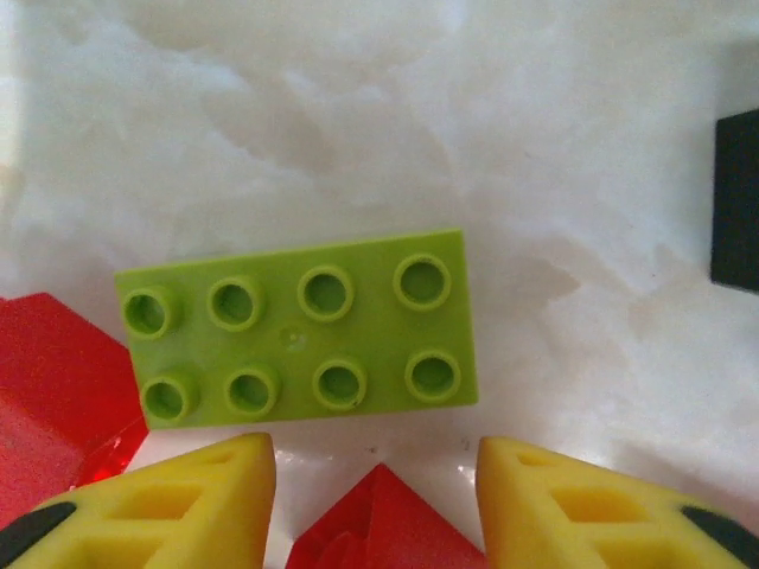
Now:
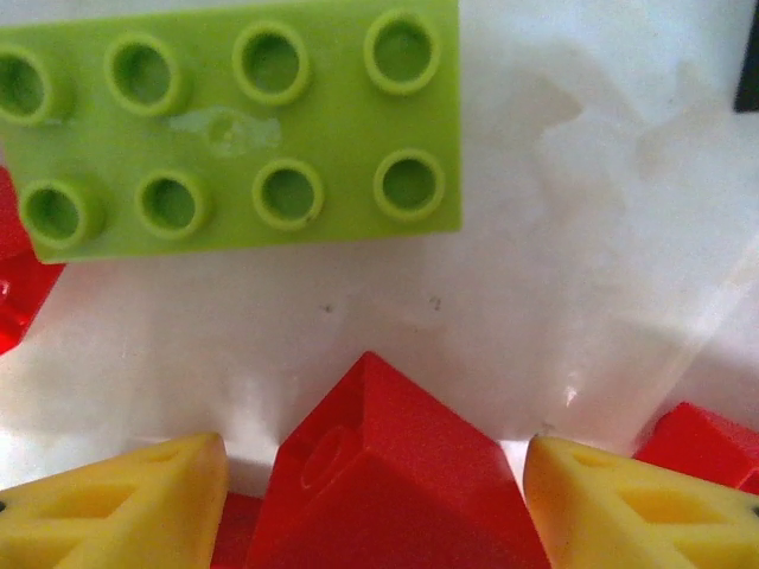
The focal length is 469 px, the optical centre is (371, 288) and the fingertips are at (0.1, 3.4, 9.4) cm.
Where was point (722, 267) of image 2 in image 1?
[723, 407]
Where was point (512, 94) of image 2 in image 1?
[519, 277]
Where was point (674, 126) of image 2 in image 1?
[659, 294]
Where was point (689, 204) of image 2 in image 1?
[683, 356]
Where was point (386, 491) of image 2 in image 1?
out of view
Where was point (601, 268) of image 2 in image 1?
[611, 412]
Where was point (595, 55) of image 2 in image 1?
[586, 244]
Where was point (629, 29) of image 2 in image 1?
[610, 224]
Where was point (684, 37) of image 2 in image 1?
[657, 227]
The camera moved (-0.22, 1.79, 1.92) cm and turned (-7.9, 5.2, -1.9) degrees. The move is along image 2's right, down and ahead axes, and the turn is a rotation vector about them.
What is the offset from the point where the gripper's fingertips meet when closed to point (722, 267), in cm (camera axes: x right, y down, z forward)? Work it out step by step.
In image 1: (723, 407)
Lens distortion: small
Corrected for the turn = (723, 407) rotated by (7.9, -5.2, 1.9) degrees = (650, 345)
Disparity in y = 345 - 267 = 78 px
Pixels from centre = 345 - 288 = 57 px
Depth = (focal length * move down - pixels from centre * move ahead) / disparity = (469 * 1.79 - 57 * 1.92) / 78 = (839.51 - 109.44) / 78 = 730.07 / 78 = 9.4 cm
Right of the camera = (x - centre x) * depth / focal length = (722 - 371) * 9.4 / 469 = 7.0 cm
Down from the camera = (y - centre y) * depth / focal length = (267 - 288) * 9.4 / 469 = -0.4 cm
Offset = (right, down, depth) - fingertips = (7.0, -0.4, 9.4) - (0.1, 3.4, 9.4) = (6.9, -3.8, 0.0) cm
Is that point where the fingertips would close? no
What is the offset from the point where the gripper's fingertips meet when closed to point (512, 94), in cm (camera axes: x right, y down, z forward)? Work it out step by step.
In image 1: (519, 277)
Lens distortion: small
Corrected for the turn = (519, 277) rotated by (7.9, -5.2, 1.9) degrees = (476, 217)
Disparity in y = 217 - 94 = 123 px
Pixels from centre = 217 - 288 = -71 px
Depth = (focal length * move down - pixels from centre * move ahead) / disparity = (469 * 1.79 - (-71) * 1.92) / 123 = (839.51 - (-136.32)) / 123 = 975.83 / 123 = 7.9 cm
Right of the camera = (x - centre x) * depth / focal length = (512 - 371) * 7.9 / 469 = 2.4 cm
Down from the camera = (y - centre y) * depth / focal length = (94 - 288) * 7.9 / 469 = -3.3 cm
Offset = (right, down, depth) - fingertips = (2.4, -3.3, 7.9) - (0.1, 3.4, 9.4) = (2.3, -6.7, -1.5) cm
Is that point where the fingertips would close? no
